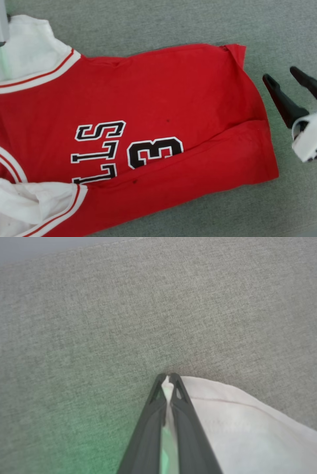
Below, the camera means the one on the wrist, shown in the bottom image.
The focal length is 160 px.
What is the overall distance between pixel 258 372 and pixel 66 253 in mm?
141

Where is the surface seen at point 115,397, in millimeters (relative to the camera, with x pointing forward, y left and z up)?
(94, 24, -24)

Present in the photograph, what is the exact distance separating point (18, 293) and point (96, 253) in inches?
2.00

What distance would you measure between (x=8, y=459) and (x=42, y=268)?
0.109 metres

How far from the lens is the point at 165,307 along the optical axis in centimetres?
10.0

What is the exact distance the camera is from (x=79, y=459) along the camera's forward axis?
0.090m

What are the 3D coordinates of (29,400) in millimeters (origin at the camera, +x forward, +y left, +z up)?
(91, 71, -25)

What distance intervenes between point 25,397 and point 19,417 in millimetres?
11

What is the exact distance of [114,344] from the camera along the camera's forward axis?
96 millimetres

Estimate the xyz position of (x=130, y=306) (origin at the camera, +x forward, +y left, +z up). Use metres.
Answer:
(0.099, 0.017, 0.029)

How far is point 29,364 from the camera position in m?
0.093

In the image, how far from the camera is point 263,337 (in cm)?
10.3

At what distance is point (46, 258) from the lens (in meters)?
0.100

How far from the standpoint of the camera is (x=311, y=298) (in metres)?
0.106

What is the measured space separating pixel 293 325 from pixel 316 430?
7.4 cm

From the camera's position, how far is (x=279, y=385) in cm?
10.0

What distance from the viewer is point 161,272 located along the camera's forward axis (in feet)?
0.337

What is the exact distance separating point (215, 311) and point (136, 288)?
0.168 feet
